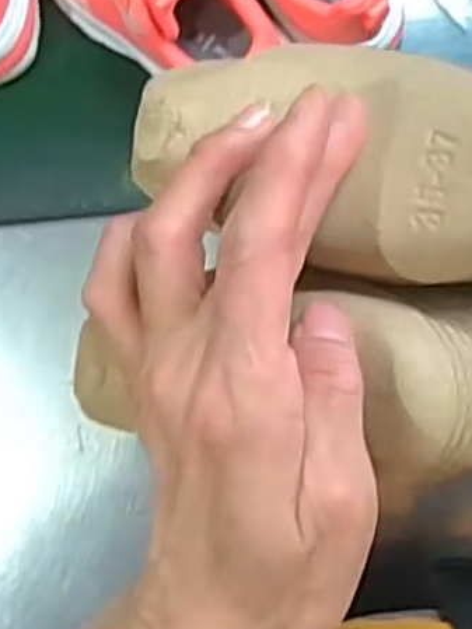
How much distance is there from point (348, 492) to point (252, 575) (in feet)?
0.100

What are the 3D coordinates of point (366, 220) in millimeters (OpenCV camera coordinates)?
(38, -27, 257)

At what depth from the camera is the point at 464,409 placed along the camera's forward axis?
261 millimetres

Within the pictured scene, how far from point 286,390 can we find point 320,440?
1.8 centimetres

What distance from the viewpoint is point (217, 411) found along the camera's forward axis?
22.3 centimetres

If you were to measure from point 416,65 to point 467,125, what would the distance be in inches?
1.18

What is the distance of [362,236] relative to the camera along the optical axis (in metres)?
0.258

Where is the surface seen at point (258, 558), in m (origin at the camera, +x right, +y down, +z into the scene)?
(0.006, 0.059, 0.227)

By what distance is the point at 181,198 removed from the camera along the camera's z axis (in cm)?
24.5

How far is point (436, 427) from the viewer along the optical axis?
0.836ft

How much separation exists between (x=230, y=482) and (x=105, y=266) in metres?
0.077

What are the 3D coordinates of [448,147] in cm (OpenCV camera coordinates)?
(6.1, -4.7, 24.8)

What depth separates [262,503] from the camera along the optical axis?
22.4 centimetres

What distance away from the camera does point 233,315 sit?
0.738 feet

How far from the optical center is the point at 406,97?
258 mm

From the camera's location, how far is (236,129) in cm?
25.1
